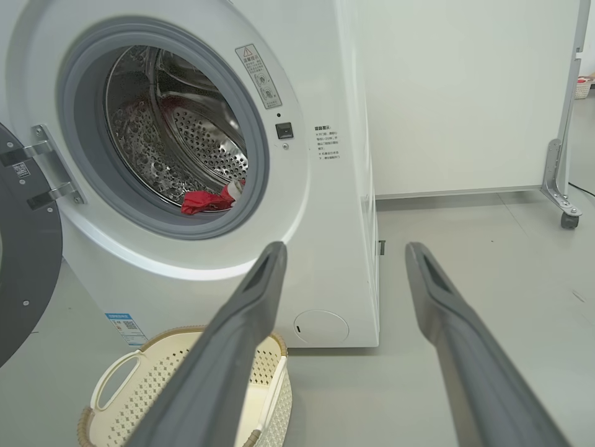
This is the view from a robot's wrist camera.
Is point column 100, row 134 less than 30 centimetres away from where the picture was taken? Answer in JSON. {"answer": false}
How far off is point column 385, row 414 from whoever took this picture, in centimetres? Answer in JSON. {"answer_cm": 45.4}
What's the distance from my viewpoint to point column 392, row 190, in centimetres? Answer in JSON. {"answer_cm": 101.0}
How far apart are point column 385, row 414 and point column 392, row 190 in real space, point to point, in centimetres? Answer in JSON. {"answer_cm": 71.7}
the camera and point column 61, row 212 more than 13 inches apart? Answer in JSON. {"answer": true}
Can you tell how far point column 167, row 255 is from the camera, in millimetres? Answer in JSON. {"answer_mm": 543}
